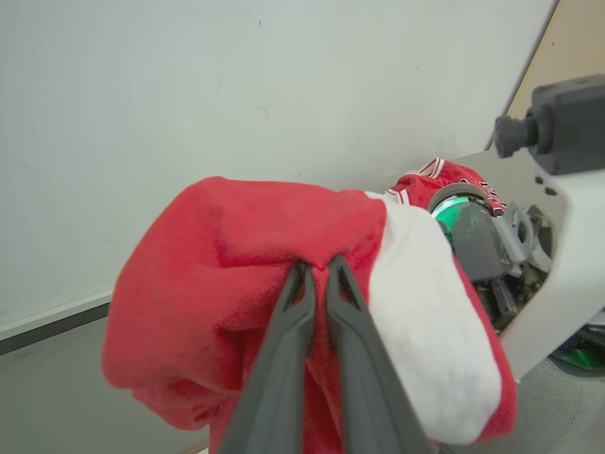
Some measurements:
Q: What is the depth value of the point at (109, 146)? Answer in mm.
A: 541 millimeters
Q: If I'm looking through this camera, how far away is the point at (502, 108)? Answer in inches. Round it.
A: 53 inches
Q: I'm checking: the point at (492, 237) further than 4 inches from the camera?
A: yes
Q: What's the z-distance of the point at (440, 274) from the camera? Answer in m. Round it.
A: 0.11 meters
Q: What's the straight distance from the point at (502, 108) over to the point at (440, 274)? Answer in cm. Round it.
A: 158 centimeters
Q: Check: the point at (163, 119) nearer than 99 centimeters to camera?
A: yes
